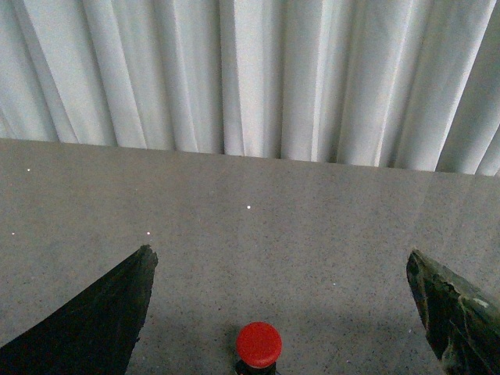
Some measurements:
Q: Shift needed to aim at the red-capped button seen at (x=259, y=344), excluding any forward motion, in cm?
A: Roughly 0 cm left and 17 cm down.
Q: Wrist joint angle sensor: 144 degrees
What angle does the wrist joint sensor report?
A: The wrist joint sensor reports 144 degrees.
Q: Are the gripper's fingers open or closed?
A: Open
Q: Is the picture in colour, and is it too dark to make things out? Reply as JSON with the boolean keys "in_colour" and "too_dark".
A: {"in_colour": true, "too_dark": false}
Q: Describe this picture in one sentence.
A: A small object with a round red top and a black lower part sits on a plain grey-brown surface between two dark gripper fingers, with a pale pleated curtain behind.
